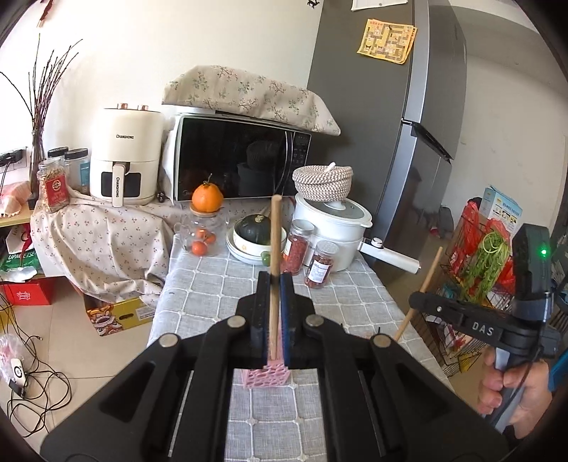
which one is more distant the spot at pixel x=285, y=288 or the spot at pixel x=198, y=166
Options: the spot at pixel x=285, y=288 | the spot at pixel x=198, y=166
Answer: the spot at pixel x=198, y=166
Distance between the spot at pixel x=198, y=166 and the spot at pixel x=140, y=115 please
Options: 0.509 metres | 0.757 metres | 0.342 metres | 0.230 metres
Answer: 0.230 metres
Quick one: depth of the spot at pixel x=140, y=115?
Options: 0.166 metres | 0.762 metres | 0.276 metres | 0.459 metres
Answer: 0.459 metres
